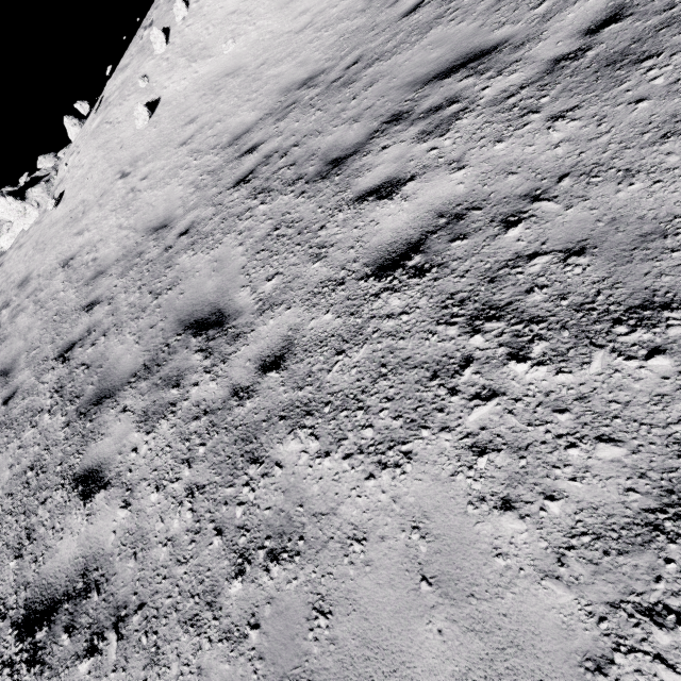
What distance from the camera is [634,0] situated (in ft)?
9.58

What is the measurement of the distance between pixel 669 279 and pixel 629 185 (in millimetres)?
750

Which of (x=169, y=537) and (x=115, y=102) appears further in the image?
(x=115, y=102)

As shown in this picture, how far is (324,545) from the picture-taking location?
1901 millimetres

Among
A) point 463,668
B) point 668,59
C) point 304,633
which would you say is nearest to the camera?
point 463,668

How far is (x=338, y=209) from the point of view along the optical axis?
3678 millimetres

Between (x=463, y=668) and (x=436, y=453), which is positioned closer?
(x=463, y=668)

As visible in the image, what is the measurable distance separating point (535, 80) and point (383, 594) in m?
4.13

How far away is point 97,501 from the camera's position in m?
3.17

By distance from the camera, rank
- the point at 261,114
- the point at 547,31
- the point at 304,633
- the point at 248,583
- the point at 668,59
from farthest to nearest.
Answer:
1. the point at 261,114
2. the point at 547,31
3. the point at 668,59
4. the point at 248,583
5. the point at 304,633

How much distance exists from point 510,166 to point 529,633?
2.92 m

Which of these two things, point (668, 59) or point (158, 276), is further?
point (158, 276)

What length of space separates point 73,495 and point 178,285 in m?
2.76

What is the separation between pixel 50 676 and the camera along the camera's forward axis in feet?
7.82

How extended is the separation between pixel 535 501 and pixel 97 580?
10.5 ft

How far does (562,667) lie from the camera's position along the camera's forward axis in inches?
47.6

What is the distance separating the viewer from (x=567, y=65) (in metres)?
2.94

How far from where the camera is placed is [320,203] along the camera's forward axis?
12.9 feet

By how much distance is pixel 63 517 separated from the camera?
10.8 feet

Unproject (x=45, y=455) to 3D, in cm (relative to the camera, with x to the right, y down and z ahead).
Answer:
(-356, 139, 411)

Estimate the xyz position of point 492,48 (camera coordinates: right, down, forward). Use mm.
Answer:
(1659, -3195, 3725)

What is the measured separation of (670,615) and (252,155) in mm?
7053

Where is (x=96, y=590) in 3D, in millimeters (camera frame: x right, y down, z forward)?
(-1874, 1915, 2613)
